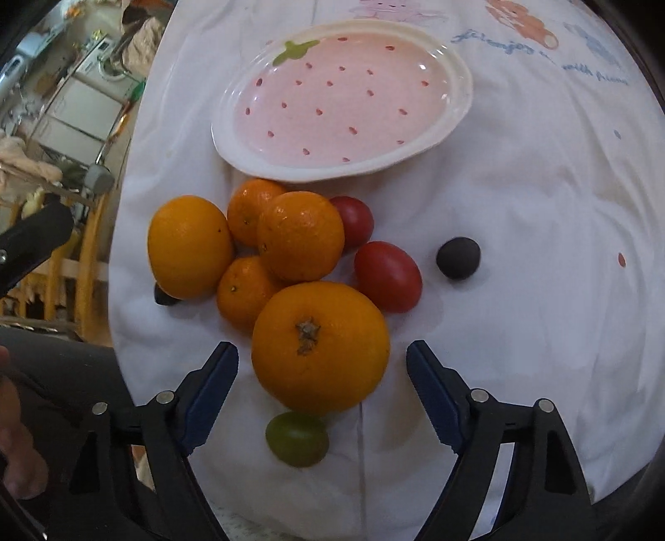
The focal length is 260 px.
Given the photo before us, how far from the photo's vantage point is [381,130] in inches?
5.93

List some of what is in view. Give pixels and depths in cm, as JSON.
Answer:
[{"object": "green fruit", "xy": [297, 437], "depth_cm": 10.3}, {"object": "pink strawberry-patterned bowl", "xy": [341, 100], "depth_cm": 16.5}, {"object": "dark plum", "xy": [458, 257], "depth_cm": 11.2}]

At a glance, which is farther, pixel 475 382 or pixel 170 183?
pixel 170 183

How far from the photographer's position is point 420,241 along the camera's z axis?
0.130 metres

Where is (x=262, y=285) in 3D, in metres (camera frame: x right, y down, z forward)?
(-0.031, 0.004, 0.130)

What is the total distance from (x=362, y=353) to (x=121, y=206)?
0.835 feet

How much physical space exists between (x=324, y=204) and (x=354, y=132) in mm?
89

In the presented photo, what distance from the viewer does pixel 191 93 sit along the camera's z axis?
0.201m

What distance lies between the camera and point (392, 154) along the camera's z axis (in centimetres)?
11.9

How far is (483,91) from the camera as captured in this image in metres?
0.123

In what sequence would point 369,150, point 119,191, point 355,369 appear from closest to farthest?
point 355,369
point 369,150
point 119,191

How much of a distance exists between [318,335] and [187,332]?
0.111 m

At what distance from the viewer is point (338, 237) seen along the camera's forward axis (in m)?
0.109

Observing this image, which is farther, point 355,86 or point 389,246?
point 355,86

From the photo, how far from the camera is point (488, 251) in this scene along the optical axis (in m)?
0.115

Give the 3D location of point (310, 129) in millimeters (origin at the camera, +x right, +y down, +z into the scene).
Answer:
(-9, -109, 167)

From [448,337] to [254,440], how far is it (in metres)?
0.122

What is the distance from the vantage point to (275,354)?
0.095 m
